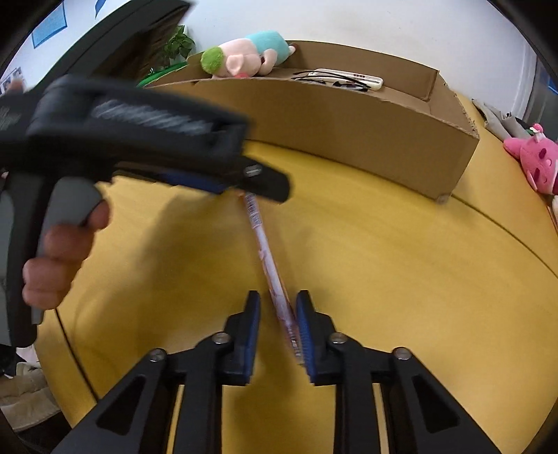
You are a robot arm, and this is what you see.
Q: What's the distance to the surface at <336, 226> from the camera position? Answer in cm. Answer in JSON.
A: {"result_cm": 15.3}
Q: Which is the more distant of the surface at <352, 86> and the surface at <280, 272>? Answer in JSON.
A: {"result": "surface at <352, 86>"}
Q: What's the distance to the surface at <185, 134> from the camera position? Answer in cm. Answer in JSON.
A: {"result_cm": 5.3}
